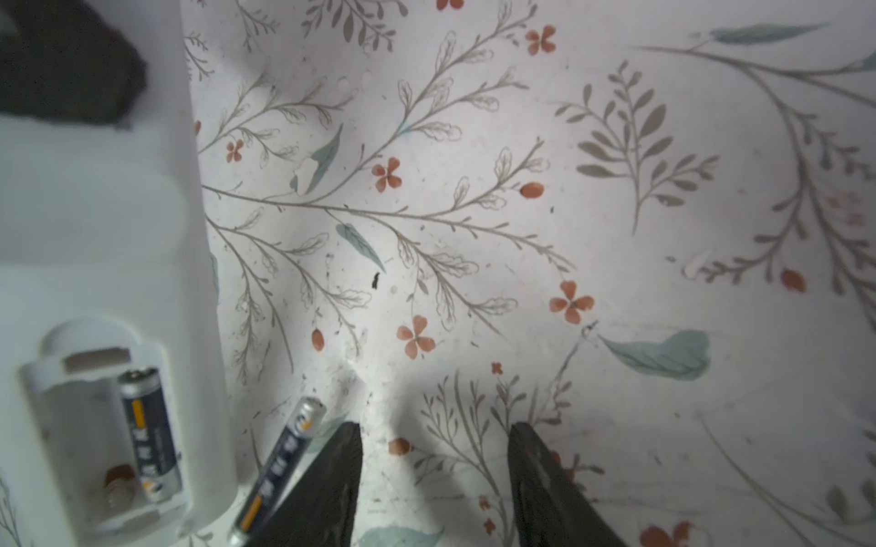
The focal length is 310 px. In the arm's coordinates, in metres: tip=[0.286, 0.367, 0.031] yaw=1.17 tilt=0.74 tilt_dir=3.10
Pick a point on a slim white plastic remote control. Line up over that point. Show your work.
Slim white plastic remote control: pixel (95, 213)
Spot straight below the gripper: (441, 429)
Offset right in the image ≈ -0.061 m
Offset up in the image ≈ 0.054 m
Image right, in the arm's axes = (cos(yaw), sin(yaw)) = (cos(1.17), sin(1.17)) = (0.390, 0.921)
Image up, in the arm's axes = (-sin(yaw), cos(yaw)) = (-0.921, 0.390)
Move = offset right * image right + offset up * image up = -0.061 * (0.390, 0.921) + 0.054 * (-0.921, 0.390) = (-0.074, -0.035) m
Goal = tip + move = (0.286, 0.367) + (-0.074, -0.035) = (0.212, 0.332) m
Distance to move = sqrt((-0.074)^2 + (-0.035)^2) = 0.082 m
Lined up before the move (within 0.02 m)? 0.082 >= 0.02, so no
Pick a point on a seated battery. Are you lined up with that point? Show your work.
Seated battery: pixel (149, 436)
Spot straight below the gripper: (441, 429)
Offset right in the image ≈ -0.077 m
Offset up in the image ≈ 0.003 m
Image right, in the arm's axes = (cos(yaw), sin(yaw)) = (cos(1.17), sin(1.17)) = (0.390, 0.921)
Image up, in the arm's axes = (-sin(yaw), cos(yaw)) = (-0.921, 0.390)
Move = offset right * image right + offset up * image up = -0.077 * (0.390, 0.921) + 0.003 * (-0.921, 0.390) = (-0.033, -0.070) m
Goal = tip + move = (0.286, 0.367) + (-0.033, -0.070) = (0.253, 0.297) m
Distance to move = sqrt((-0.033)^2 + (-0.070)^2) = 0.077 m
Lined up (within 0.02 m)? 0.077 >= 0.02, so no
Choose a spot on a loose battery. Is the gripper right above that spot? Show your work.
Loose battery: pixel (279, 468)
Spot straight below the gripper: (441, 429)
Offset right in the image ≈ -0.051 m
Offset up in the image ≈ -0.011 m
Image right, in the arm's axes = (cos(yaw), sin(yaw)) = (cos(1.17), sin(1.17)) = (0.390, 0.921)
Image up, in the arm's axes = (-sin(yaw), cos(yaw)) = (-0.921, 0.390)
Move = offset right * image right + offset up * image up = -0.051 * (0.390, 0.921) + (-0.011) * (-0.921, 0.390) = (-0.010, -0.051) m
Goal = tip + move = (0.286, 0.367) + (-0.010, -0.051) = (0.276, 0.316) m
Distance to move = sqrt((-0.010)^2 + (-0.051)^2) = 0.052 m
Lined up (within 0.02 m)? 0.052 >= 0.02, so no
